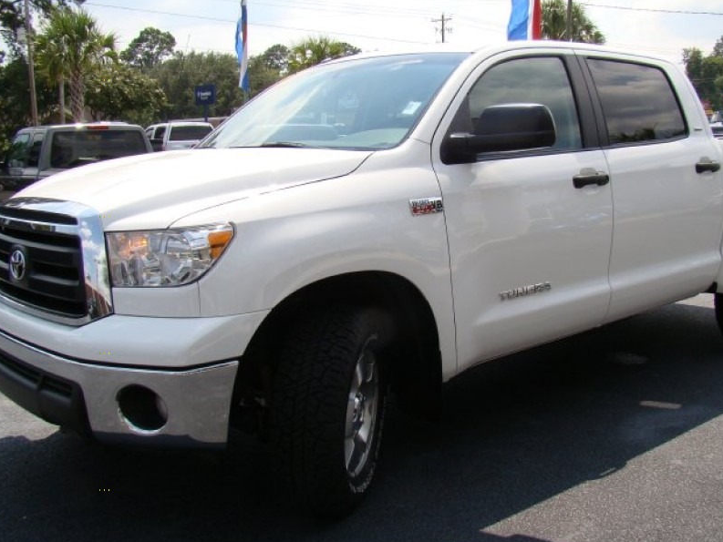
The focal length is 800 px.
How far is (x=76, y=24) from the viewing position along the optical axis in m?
29.7

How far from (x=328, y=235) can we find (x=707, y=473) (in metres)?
2.05

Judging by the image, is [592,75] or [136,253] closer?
[136,253]

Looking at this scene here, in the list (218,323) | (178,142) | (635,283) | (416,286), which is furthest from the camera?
(178,142)

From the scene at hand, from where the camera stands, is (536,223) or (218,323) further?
(536,223)

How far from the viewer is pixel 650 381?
4916 mm

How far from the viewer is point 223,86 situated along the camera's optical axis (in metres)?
73.0

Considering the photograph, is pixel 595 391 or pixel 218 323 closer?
pixel 218 323

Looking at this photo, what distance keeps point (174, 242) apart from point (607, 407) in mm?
2771

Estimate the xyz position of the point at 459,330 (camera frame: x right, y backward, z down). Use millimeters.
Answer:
(423, -3448, 254)

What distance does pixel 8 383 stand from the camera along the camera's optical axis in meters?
3.08

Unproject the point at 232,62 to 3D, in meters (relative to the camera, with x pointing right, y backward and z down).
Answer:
(-12.21, -76.05, -19.85)

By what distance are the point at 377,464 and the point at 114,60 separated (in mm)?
32896

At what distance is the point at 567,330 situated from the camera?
13.2 ft

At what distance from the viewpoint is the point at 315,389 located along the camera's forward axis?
114 inches

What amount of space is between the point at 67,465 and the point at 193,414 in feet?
4.47

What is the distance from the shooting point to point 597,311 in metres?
4.12

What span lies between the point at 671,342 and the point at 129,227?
433cm

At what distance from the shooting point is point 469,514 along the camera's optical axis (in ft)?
10.6

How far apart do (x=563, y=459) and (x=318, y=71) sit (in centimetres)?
244

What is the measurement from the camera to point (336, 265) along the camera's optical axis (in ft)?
9.75

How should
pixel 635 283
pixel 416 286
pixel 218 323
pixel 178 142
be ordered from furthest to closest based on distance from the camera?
1. pixel 178 142
2. pixel 635 283
3. pixel 416 286
4. pixel 218 323

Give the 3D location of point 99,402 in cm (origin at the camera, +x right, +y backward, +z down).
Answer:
(-88, -274, 44)
